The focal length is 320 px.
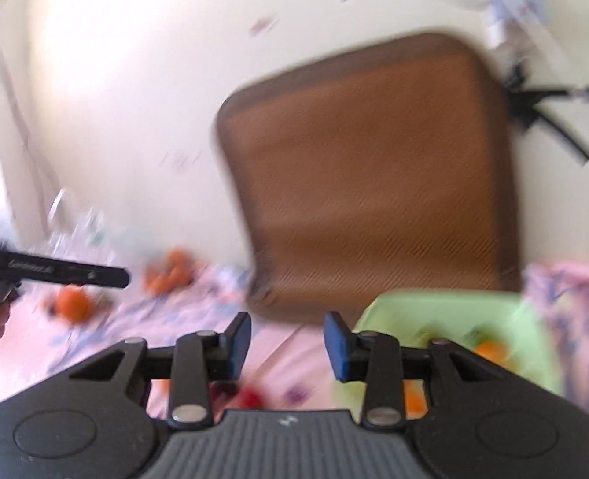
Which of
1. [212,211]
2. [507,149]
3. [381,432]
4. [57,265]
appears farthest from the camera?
[212,211]

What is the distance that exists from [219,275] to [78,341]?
263mm

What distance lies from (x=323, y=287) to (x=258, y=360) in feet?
0.507

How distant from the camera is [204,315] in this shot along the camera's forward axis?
0.452 meters

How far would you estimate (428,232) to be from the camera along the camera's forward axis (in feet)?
1.240

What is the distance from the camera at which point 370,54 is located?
333 mm

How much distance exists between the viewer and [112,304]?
0.510m

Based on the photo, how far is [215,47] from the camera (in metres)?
0.421

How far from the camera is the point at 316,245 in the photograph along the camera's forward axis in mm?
456

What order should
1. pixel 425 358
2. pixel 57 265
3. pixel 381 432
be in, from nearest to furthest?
pixel 381 432 → pixel 425 358 → pixel 57 265

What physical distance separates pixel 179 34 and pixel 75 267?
41.5 centimetres

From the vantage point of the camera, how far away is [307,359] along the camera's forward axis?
32.9 centimetres

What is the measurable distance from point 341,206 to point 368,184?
0.156ft

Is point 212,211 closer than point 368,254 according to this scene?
No

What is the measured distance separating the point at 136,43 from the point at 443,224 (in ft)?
1.935

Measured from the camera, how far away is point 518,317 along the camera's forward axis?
0.845ft

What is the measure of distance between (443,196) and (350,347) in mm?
313

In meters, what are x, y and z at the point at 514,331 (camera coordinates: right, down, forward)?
(0.215, 0.089, 0.257)

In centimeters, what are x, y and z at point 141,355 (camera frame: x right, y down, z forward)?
(-4.2, 3.2, 7.9)

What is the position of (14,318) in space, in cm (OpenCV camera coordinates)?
(-59.1, 16.7, 48.8)

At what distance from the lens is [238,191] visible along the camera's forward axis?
490 millimetres

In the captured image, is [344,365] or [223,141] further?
[223,141]

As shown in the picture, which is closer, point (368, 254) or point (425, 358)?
point (425, 358)
